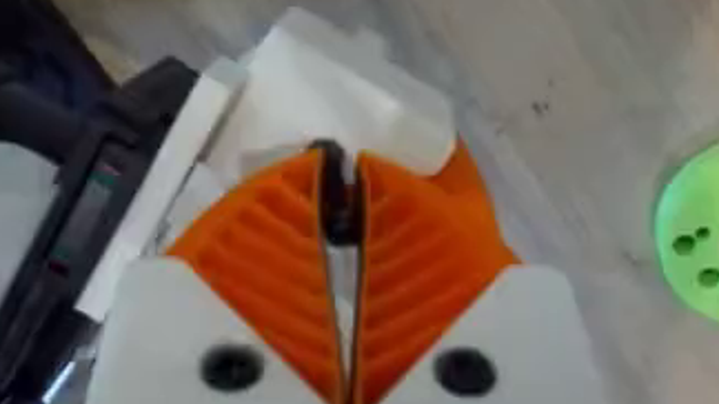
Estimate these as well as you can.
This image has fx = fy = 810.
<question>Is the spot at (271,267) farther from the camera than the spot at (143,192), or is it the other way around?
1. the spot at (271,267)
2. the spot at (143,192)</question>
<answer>2</answer>
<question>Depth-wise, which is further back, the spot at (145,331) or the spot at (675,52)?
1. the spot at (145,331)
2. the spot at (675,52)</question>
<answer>2</answer>
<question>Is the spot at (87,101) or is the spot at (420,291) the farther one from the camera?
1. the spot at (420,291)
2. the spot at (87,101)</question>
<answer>2</answer>
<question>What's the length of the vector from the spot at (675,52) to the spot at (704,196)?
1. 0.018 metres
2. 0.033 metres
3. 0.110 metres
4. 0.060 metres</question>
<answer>4</answer>
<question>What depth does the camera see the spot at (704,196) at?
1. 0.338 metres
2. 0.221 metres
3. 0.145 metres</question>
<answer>1</answer>
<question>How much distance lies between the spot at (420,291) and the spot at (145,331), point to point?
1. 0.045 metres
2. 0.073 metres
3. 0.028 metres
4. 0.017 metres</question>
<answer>1</answer>
